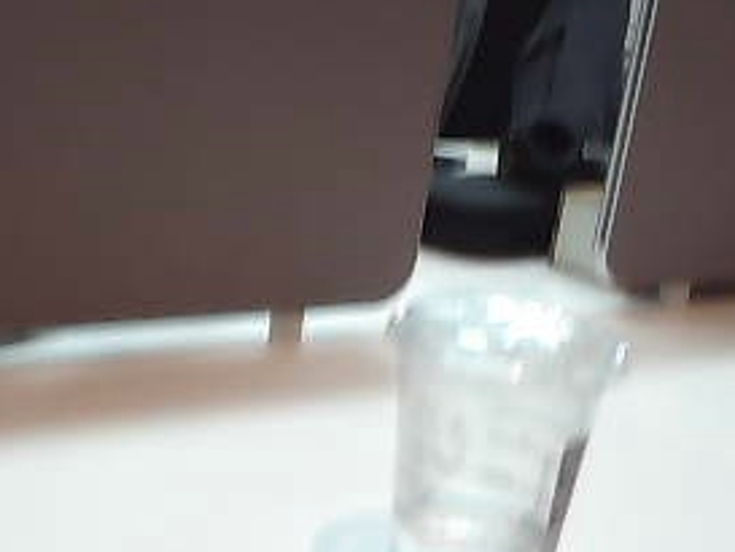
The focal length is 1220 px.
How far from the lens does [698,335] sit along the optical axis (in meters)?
1.025

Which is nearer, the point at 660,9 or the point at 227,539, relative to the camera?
the point at 227,539

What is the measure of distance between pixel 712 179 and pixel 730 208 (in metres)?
0.043

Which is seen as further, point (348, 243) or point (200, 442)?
point (348, 243)

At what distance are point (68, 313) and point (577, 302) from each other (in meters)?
0.493

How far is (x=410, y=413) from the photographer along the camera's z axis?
0.502 meters

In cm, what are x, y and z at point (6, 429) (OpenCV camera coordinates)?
(-19.5, 8.3, 64.5)

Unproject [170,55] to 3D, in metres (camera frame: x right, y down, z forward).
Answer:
(-0.115, -0.130, 0.711)

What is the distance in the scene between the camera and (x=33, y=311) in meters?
0.718

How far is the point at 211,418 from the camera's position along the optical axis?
27.58 inches

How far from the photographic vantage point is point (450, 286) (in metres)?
1.061

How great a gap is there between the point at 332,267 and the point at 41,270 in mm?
215

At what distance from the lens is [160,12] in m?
0.696

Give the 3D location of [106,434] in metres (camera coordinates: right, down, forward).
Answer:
(-0.142, 0.087, 0.657)

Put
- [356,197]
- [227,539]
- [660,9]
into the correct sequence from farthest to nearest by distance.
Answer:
1. [660,9]
2. [356,197]
3. [227,539]

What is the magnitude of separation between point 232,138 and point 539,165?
0.564 m

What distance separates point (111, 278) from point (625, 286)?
514mm

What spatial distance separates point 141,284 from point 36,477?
0.188 metres

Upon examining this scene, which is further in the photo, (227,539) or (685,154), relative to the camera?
(685,154)

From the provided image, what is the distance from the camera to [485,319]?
0.518 metres

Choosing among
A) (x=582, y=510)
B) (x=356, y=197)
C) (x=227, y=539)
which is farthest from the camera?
(x=356, y=197)

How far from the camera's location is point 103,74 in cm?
68.9

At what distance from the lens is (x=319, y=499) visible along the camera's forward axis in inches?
24.45
